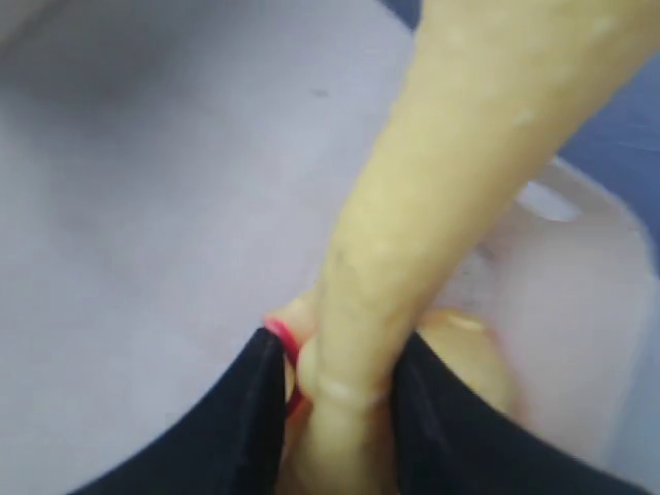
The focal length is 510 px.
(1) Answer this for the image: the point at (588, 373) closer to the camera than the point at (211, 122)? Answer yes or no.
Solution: Yes.
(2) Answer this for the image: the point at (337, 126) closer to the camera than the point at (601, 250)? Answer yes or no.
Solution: No.
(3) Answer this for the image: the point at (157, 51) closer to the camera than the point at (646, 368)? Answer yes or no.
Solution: Yes.
